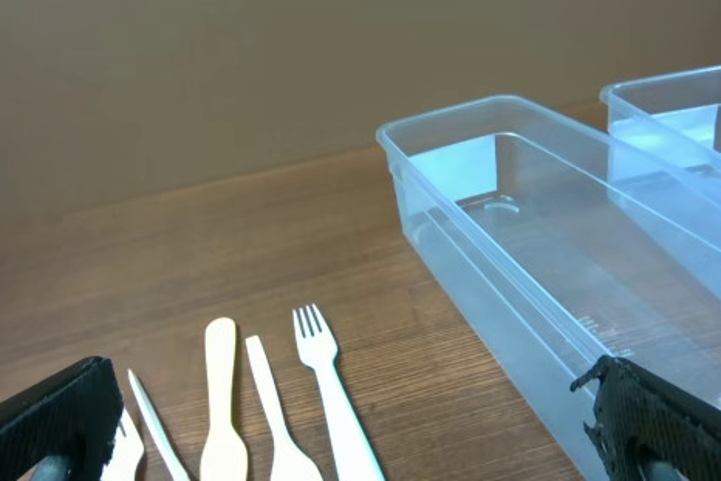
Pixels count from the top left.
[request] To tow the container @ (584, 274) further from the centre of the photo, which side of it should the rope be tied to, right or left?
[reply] right
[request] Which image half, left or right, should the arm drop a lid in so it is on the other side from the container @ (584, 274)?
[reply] left
